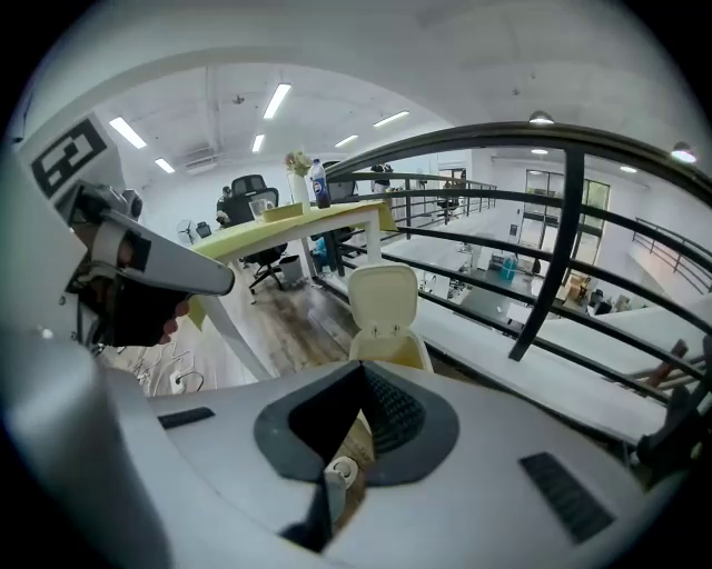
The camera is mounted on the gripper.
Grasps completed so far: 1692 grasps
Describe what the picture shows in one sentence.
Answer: A fisheye view from a gripper shows an upper-level workspace with a cloth-covered table, a small open bin and a dark railing overlooking a lower floor.
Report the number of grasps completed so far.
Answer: So far, 1692 grasps have been completed.
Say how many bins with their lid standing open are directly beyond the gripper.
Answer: Just one
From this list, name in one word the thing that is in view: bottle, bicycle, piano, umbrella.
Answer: Bottle
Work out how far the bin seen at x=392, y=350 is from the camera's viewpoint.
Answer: Approximately 55.6 cm
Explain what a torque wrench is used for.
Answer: A torque wrench is used to tighten a bolt or nut to a specific torque.
